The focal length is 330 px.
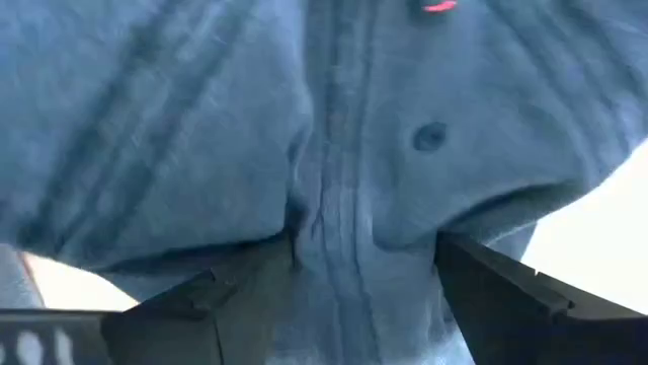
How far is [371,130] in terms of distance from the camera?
0.097m

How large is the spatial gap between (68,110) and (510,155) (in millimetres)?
128

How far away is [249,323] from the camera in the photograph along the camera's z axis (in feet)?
0.269

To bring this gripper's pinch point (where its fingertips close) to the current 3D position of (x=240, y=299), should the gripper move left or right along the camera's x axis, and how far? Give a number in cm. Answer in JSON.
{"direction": "left", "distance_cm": 3.0}

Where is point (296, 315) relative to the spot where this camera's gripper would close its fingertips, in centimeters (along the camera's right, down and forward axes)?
(-2.0, 2.4, 0.0)

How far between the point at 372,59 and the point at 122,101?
7.0 centimetres

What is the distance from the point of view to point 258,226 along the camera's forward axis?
0.317ft

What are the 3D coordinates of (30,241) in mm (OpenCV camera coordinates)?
(-84, 16, 92)

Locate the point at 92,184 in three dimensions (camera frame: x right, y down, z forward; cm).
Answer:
(-6.6, -0.1, 9.1)

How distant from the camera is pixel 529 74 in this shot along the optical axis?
9.7 centimetres

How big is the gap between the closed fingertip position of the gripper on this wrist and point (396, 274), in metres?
0.016

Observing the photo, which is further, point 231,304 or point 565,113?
point 565,113

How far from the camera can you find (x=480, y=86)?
9.8 centimetres

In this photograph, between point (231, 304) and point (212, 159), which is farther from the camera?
point (212, 159)

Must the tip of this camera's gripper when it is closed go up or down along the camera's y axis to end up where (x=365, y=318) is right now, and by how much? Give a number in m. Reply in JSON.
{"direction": "down", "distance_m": 0.026}

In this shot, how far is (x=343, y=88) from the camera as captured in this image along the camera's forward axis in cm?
9.4

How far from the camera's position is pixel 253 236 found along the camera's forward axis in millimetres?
97

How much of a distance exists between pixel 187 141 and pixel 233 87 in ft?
0.064

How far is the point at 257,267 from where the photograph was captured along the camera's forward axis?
0.275 ft

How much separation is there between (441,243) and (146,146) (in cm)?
9.1

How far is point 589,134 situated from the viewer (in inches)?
3.87

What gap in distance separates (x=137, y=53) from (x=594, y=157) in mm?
137

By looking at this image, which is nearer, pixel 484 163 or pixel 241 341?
pixel 241 341

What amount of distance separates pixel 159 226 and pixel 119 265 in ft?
0.060

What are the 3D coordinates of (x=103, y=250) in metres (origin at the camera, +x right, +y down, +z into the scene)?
(-0.065, 0.019, 0.095)
